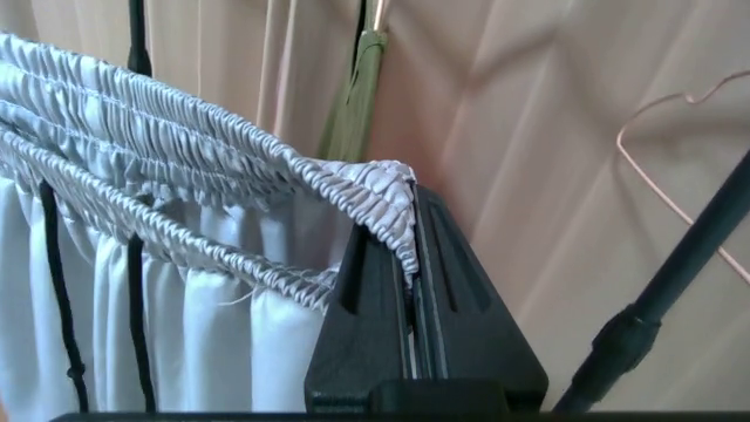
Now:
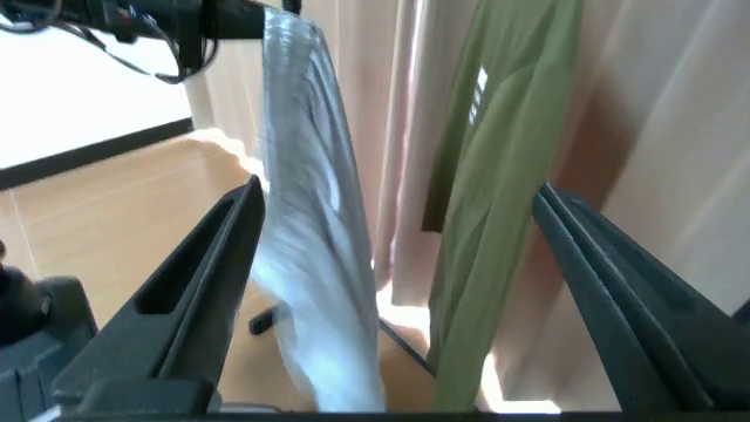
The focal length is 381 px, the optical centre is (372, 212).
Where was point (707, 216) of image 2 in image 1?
[526, 311]
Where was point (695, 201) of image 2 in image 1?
[516, 297]
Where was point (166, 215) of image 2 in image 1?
out of view
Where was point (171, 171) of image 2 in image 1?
out of view
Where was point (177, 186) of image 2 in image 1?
out of view
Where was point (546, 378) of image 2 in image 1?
out of view
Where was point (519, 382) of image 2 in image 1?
out of view
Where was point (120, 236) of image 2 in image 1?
out of view
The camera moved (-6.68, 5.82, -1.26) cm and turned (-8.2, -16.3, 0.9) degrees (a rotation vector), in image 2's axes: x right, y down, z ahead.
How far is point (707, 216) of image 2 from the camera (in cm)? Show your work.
Same point in image 1: (526, 311)
Lens distortion: small
Without the rotation = (526, 311) rotated by (8.2, 16.3, -0.9) degrees = (667, 263)
Parallax in y = 263 - 216 = 47 px
Pixels from centre = 263 - 212 = 51 px
Depth = (focal length * move down - pixels from centre * move ahead) / parallax = (381 * 5.82 - 51 * (-1.26)) / 47 = (2217.42 - (-64.26)) / 47 = 2281.68 / 47 = 48.5 cm
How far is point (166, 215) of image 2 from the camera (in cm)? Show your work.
Same point in image 1: out of view, so can't triangulate
Depth: about 135.0 cm
